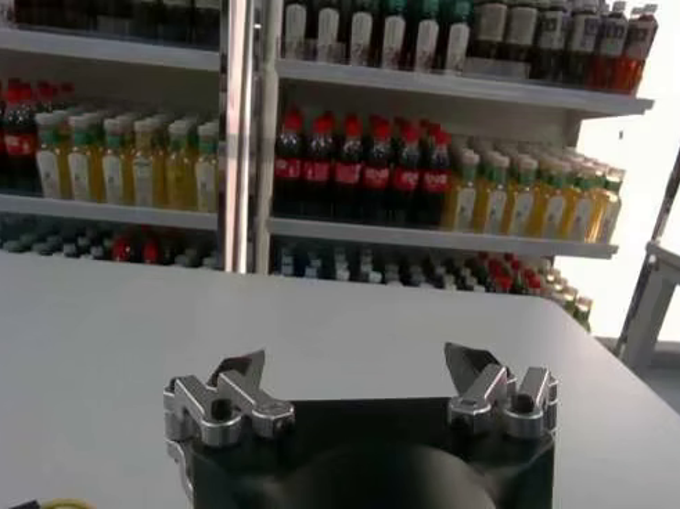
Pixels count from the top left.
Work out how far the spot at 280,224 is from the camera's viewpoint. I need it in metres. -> 1.075 m
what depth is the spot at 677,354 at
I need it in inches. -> 77.4 in
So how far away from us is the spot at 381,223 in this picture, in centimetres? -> 110.8 cm
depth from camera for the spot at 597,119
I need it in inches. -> 51.8 in
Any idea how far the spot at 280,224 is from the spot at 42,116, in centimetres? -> 58.0 cm
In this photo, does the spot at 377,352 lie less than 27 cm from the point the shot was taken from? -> no
